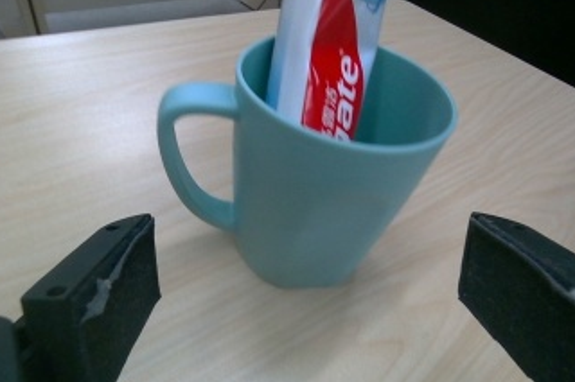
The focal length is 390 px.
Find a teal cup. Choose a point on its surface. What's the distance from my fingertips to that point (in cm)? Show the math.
Where the fingertips would meet: at (304, 235), depth ~ 11.4 cm
Teal cup: at (322, 187), depth ~ 13.9 cm
Ahead = object depth - fingertip depth = 13.9 - 11.4 = 2.5 cm
Right of the fingertips ~ 0.8 cm
Down from the fingertips ~ -1.6 cm
Total distance = sqrt(ahead**2 + right**2 + down**2) = sqrt(2.5**2 + 0.8**2 + (-1.6)**2) = 3.1 cm
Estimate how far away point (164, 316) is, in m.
0.182
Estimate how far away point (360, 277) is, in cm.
21.6
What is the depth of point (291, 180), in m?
0.142
